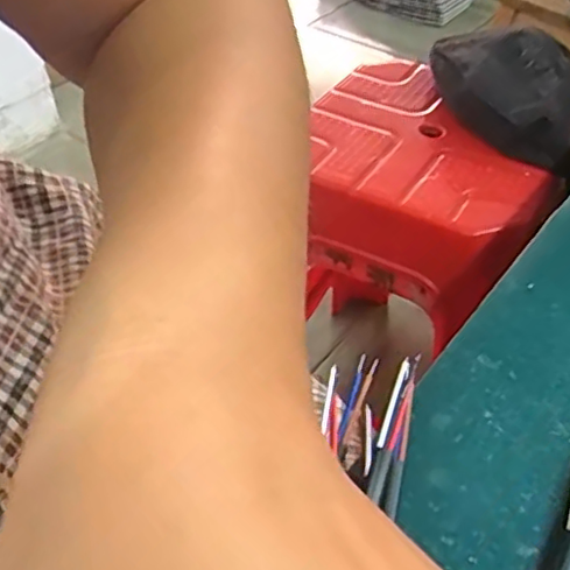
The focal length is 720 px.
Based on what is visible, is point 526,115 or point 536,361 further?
point 526,115

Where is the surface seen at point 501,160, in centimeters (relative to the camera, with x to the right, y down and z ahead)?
(22.2, -12.8, 71.9)

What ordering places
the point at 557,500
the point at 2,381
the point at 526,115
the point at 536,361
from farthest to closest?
the point at 526,115 > the point at 2,381 > the point at 536,361 > the point at 557,500

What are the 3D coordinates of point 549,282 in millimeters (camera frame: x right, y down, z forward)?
(97, -1, 259)

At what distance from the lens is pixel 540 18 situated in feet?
3.554

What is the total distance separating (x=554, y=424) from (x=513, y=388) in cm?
1.7

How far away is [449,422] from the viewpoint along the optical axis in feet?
0.710

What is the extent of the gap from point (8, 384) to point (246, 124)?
127 millimetres

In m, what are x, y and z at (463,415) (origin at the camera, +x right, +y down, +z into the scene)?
(0.054, 0.039, 0.218)

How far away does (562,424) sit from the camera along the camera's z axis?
0.705ft

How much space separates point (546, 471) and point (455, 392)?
0.035 metres

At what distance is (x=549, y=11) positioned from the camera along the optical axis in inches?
41.68

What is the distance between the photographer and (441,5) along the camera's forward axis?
2006 mm

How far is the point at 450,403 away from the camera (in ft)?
0.726

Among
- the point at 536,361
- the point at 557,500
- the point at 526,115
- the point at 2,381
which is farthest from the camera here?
the point at 526,115

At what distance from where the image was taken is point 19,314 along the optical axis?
0.281 m

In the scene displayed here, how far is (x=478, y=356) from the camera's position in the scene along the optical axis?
0.234 m

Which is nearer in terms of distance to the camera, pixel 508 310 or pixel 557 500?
pixel 557 500

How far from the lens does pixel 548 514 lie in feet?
0.634

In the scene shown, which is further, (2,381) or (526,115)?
(526,115)

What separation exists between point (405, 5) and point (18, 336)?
6.817 feet

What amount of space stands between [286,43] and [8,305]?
14.1 centimetres

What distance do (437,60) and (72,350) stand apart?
711 mm
